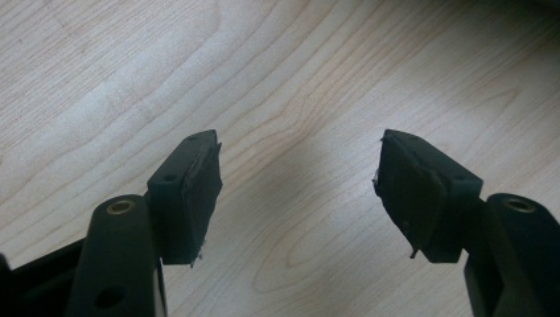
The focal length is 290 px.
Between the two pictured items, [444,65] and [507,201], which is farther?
[444,65]

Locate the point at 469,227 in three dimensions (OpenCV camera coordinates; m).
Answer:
(0.050, 0.018, 0.075)

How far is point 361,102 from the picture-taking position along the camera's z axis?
0.150m

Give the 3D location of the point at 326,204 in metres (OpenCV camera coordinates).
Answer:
(0.024, 0.023, 0.149)

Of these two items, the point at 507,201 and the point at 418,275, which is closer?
the point at 507,201

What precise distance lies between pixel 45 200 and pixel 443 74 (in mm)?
215

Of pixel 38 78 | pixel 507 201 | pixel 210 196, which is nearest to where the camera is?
pixel 507 201

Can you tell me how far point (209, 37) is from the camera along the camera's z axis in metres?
0.146

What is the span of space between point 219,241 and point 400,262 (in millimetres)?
95

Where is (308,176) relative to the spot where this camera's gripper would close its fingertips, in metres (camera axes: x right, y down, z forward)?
(0.005, 0.007, 0.037)

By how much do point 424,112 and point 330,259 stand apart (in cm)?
9.2

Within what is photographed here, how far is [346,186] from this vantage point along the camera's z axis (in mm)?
149

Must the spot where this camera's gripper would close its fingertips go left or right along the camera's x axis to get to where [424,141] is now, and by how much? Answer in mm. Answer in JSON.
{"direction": "right", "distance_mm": 38}

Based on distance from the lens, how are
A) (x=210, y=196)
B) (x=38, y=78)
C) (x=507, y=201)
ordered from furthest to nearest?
(x=38, y=78) > (x=210, y=196) > (x=507, y=201)

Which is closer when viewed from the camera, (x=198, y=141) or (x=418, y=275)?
(x=198, y=141)

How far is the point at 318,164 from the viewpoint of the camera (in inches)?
5.85

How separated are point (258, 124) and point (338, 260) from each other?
8.2 centimetres

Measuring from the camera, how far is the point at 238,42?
0.481ft

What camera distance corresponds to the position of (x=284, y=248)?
0.148 m

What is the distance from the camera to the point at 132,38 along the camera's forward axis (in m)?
0.144

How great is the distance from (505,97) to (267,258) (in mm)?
153

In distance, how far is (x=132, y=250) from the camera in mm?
59

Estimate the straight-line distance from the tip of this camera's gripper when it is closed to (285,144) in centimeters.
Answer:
3.8

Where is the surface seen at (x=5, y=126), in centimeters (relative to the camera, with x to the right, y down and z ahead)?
(-13.7, -1.6, 14.2)

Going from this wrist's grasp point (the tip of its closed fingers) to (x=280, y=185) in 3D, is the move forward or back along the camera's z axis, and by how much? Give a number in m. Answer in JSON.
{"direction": "forward", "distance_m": 0.036}

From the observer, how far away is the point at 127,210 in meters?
0.071

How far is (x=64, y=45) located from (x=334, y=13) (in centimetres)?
13.9
